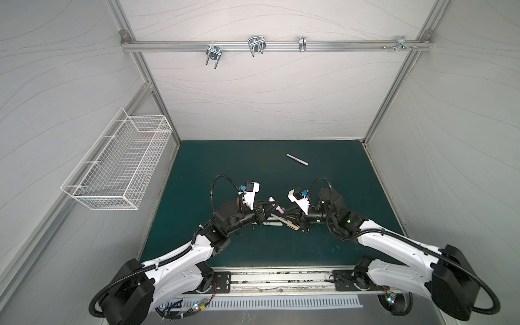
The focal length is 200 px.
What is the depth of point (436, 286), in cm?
42.8
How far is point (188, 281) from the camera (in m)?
0.58
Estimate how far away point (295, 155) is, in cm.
117.1
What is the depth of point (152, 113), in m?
0.99
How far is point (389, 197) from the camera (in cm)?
105.0
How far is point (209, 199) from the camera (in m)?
0.57
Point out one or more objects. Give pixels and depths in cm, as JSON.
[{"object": "pale pink white pen", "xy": [298, 159], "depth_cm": 115.0}, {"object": "white slotted cable duct", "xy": [295, 301], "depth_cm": 71.9}, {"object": "aluminium base rail", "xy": [253, 282], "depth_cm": 76.3}, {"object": "white wire basket", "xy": [119, 164], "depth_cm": 71.3}]
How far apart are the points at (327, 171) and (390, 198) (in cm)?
35.2
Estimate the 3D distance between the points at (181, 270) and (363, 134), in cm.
120.3
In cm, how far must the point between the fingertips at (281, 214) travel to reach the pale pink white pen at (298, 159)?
46.8
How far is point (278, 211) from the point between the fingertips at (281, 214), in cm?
2.6
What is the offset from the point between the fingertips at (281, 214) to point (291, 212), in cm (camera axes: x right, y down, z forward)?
3.0, -1.7, -4.2
